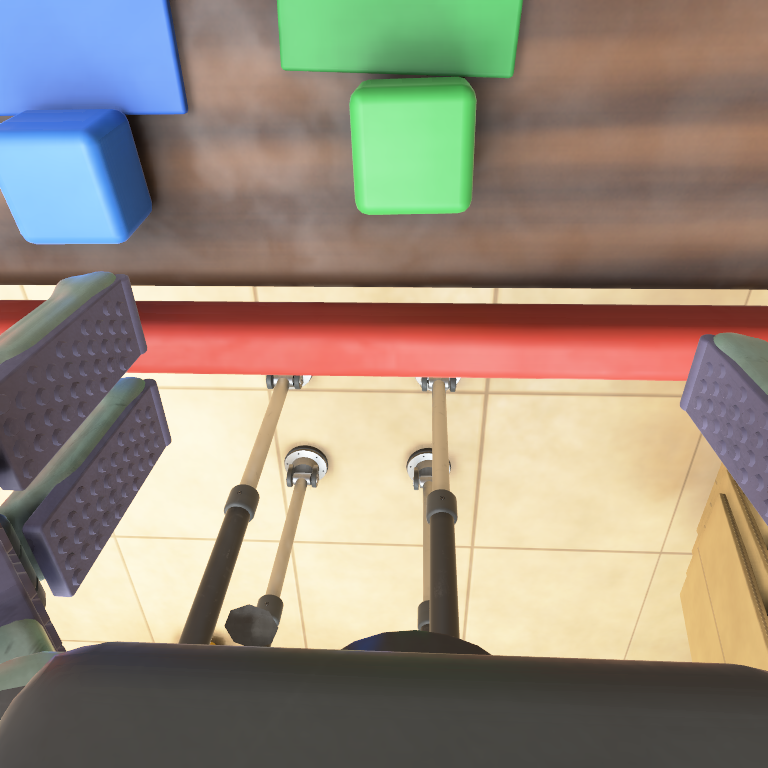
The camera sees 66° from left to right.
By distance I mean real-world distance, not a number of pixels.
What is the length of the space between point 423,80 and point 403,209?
5.2 centimetres

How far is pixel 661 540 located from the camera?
1.389 m

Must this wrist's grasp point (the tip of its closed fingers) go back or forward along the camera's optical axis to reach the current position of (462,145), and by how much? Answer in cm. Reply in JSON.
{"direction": "forward", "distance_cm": 10.0}

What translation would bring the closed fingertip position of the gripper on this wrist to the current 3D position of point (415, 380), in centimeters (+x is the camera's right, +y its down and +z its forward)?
(5.7, -0.3, 105.4)

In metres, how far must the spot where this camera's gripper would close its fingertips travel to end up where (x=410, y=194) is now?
0.134

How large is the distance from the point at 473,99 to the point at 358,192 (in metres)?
0.058

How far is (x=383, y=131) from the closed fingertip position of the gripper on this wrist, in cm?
13.8

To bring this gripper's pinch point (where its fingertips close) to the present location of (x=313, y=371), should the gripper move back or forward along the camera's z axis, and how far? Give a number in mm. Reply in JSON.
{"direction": "forward", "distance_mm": 161}

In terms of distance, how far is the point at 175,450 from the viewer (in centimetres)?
132.1

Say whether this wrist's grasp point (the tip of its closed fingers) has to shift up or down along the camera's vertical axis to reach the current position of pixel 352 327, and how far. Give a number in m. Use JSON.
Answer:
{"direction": "up", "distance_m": 0.023}

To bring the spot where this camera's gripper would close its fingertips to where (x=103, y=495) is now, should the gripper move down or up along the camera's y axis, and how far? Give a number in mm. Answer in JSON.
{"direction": "down", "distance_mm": 26}

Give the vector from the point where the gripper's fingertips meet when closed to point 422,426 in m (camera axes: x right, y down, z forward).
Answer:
(0.075, 0.095, 1.115)

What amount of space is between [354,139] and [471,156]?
4.8 centimetres

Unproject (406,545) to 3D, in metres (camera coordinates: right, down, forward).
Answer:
(0.055, 0.398, 1.444)

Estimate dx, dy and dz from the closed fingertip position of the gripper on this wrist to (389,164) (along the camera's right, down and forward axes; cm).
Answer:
(-0.5, -8.5, 10.5)

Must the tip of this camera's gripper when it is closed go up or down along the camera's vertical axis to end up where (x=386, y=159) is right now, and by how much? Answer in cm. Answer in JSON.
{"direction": "up", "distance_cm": 8.7}

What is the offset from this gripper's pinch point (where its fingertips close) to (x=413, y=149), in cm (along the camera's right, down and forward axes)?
(0.5, -9.0, 10.2)

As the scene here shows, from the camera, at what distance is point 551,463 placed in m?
1.282

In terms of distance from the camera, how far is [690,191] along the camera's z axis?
0.903 ft

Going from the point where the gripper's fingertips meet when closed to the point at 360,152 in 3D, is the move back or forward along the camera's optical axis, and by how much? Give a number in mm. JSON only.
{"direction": "forward", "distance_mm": 104}
